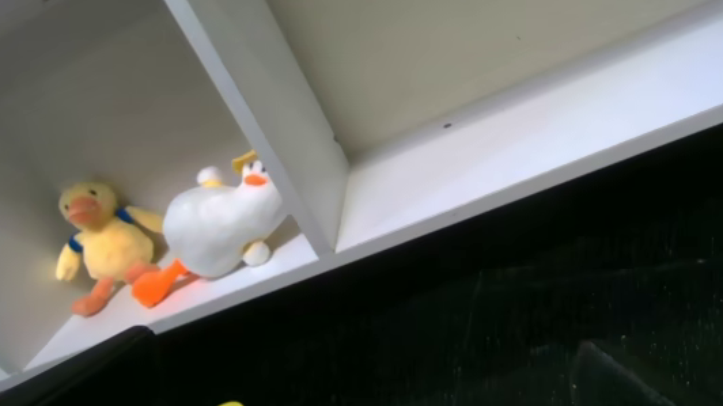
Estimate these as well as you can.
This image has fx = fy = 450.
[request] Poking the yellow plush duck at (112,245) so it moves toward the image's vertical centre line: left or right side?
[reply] left
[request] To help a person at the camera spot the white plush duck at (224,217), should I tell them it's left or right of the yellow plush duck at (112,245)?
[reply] right
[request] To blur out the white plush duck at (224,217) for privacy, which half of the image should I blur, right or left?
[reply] left
